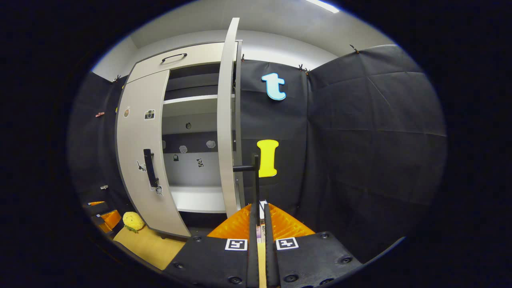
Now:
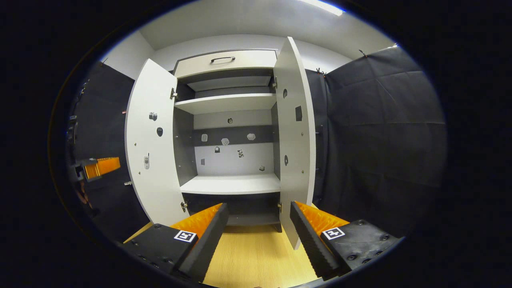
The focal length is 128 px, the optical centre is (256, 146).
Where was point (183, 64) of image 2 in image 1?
[140, 66]
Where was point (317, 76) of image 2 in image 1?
[298, 73]
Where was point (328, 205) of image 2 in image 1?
[304, 215]
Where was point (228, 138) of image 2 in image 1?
[186, 145]
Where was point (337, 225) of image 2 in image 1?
on the gripper
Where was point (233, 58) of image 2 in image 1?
[184, 55]
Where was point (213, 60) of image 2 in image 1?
[164, 59]
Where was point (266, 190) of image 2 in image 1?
[218, 210]
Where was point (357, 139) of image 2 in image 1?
[340, 146]
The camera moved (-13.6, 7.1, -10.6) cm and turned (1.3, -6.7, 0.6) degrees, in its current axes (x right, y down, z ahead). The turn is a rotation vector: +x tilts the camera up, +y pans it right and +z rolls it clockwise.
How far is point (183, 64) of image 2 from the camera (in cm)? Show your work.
Match in image 1: (140, 66)
Lens distortion: too large to triangulate
Estimated depth ≈ 45.4 cm
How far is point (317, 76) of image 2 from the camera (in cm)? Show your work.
Match in image 1: (298, 73)
Lens distortion: too large to triangulate
Estimated depth ≈ 104.6 cm
